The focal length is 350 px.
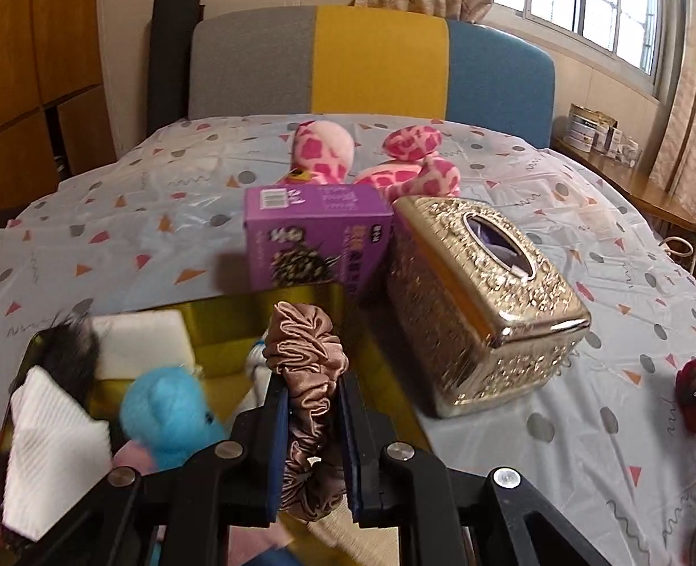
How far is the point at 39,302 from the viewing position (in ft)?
0.98

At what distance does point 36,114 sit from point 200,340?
1.10m

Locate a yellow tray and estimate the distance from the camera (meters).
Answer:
(223, 349), 0.277 meters

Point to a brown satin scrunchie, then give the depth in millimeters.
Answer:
(309, 366), 114 millimeters

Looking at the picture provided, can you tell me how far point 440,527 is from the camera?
0.168 feet

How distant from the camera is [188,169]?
1.764 feet

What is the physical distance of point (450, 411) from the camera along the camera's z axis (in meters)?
0.24

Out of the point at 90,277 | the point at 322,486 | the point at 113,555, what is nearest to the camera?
the point at 113,555

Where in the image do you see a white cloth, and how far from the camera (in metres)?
(47,457), 0.122 metres

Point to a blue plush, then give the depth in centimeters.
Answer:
(169, 415), 16.2 centimeters

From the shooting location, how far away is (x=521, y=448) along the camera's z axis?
23.4cm

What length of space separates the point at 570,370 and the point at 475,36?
96.9 cm

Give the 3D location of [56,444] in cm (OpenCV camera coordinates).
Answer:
(-16.6, 9.4, 13.3)

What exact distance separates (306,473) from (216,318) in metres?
0.19

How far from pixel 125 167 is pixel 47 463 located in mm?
637

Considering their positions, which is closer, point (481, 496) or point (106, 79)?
point (481, 496)

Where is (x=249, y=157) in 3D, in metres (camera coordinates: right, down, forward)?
(-0.174, -0.230, 0.591)

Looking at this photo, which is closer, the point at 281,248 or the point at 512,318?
the point at 512,318

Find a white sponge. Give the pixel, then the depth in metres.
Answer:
[143,340], 0.222 metres

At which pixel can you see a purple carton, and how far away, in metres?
(314, 241), 0.277 metres

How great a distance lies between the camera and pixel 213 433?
0.613ft

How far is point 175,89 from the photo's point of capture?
2.983ft

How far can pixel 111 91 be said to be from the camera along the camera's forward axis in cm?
103.7
